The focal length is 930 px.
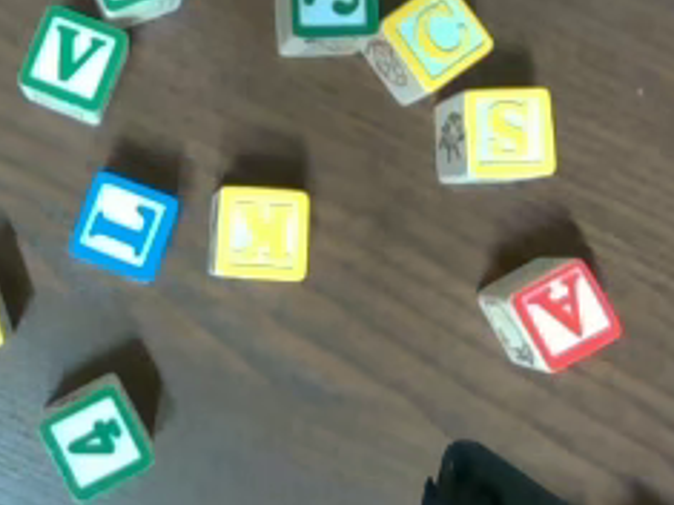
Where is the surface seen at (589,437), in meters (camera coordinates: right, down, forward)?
(0.087, 0.066, 0.373)

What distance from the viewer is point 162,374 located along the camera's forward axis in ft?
1.107

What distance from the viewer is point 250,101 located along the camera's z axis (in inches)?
13.60

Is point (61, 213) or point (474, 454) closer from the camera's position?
point (474, 454)

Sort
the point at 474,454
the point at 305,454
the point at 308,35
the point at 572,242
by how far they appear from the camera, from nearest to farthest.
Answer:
the point at 474,454
the point at 308,35
the point at 305,454
the point at 572,242

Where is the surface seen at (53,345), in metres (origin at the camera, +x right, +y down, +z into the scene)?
(-0.102, 0.034, 0.328)

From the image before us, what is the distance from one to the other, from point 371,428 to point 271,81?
131mm

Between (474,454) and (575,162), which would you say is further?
(575,162)

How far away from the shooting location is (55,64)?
0.983 feet

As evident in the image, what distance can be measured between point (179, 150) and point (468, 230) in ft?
0.362

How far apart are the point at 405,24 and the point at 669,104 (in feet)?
0.375

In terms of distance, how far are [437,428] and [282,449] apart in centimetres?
5.7

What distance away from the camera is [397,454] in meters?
0.357

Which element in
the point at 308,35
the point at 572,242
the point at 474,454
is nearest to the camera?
the point at 474,454

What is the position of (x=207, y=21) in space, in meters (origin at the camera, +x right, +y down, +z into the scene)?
(-0.048, -0.086, 0.342)

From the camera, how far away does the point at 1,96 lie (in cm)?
32.4

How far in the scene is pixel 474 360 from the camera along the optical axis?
0.364 m

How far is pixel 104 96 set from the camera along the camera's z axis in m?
0.304

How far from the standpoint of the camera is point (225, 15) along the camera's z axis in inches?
13.52

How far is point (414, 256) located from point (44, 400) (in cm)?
14.5

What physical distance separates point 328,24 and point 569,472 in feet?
0.602

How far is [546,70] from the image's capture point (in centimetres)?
37.1

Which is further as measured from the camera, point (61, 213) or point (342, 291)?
point (342, 291)
